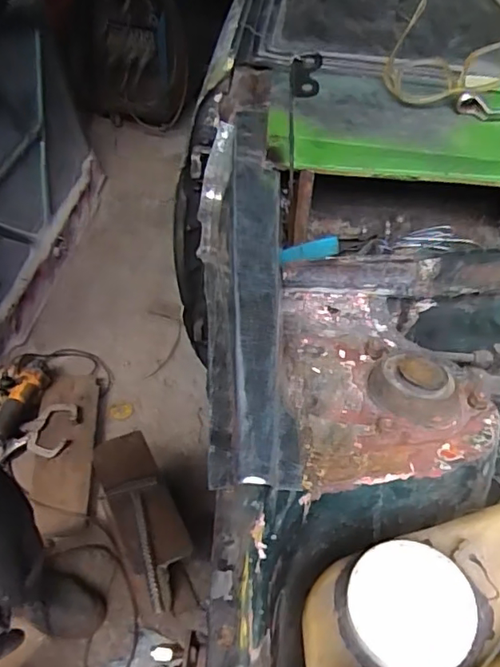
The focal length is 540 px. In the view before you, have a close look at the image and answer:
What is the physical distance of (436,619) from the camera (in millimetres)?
298

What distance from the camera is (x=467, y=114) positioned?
0.658 m

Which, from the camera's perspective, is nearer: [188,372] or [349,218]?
[349,218]

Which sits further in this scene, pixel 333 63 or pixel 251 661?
pixel 333 63

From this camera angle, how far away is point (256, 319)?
0.454 meters

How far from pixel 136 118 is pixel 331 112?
227.3 centimetres

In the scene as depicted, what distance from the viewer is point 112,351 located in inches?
71.44

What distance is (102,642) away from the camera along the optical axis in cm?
121.8

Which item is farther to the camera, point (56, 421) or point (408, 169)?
point (56, 421)

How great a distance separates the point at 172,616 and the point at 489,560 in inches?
43.78

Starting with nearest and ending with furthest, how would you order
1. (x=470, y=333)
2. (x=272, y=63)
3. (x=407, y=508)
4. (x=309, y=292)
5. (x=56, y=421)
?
1. (x=407, y=508)
2. (x=309, y=292)
3. (x=470, y=333)
4. (x=272, y=63)
5. (x=56, y=421)

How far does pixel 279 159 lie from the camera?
0.637 metres

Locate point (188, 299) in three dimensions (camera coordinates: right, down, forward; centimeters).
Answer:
(-11.0, -6.1, 99.0)

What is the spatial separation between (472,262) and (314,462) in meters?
0.311

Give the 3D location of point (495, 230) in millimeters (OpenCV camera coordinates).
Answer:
(318, -134, 693)

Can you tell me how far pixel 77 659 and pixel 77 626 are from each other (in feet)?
0.270

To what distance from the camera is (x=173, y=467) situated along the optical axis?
1496 mm

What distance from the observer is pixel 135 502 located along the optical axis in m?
1.142

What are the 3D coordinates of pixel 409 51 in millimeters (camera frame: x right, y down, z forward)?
(212, -374, 714)

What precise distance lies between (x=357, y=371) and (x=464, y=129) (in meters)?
0.372

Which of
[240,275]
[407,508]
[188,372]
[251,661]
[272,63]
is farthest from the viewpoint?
[188,372]

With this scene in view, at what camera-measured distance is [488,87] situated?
656 millimetres

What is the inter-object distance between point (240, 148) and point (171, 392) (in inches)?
44.76
